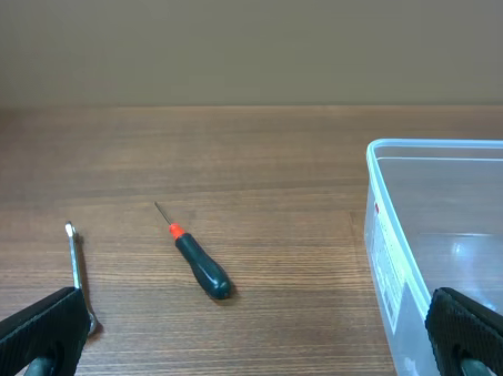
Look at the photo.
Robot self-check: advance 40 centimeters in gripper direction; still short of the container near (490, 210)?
nope

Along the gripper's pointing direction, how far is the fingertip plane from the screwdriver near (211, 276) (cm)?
15.6

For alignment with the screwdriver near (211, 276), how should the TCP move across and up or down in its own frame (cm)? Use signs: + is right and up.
(-3.9, -12.9)

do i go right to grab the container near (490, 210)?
yep

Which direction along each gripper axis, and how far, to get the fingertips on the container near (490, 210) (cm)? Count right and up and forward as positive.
(21.1, -9.9, 21.1)

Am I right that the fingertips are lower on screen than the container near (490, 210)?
yep

